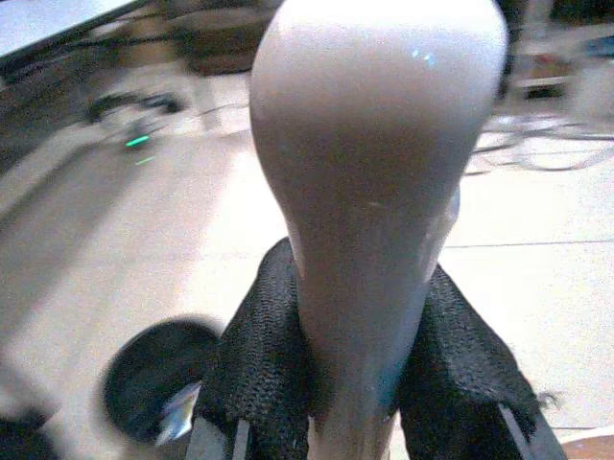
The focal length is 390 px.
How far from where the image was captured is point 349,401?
6.7 cm

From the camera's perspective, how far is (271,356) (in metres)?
0.057

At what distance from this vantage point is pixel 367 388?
0.065 m

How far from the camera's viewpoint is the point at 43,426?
0.831 metres

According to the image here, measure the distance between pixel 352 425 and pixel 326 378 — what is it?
17 millimetres

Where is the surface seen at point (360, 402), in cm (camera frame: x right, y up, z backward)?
(0.9, -2.9, -6.8)

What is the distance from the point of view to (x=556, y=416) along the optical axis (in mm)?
750

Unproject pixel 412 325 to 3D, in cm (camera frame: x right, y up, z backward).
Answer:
(1.6, -1.4, -6.0)

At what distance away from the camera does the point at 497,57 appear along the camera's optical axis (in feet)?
0.199

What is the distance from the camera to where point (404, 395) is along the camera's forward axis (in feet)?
0.223

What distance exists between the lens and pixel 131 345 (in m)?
0.701

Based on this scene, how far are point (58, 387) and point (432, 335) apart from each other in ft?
3.497

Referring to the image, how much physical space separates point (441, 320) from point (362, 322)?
1.7 cm

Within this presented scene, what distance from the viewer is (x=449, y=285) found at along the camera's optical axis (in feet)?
0.247

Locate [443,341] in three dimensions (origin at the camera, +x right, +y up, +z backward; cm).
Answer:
(2.1, -1.7, -6.2)

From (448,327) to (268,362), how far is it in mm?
30

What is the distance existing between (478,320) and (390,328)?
0.024 m
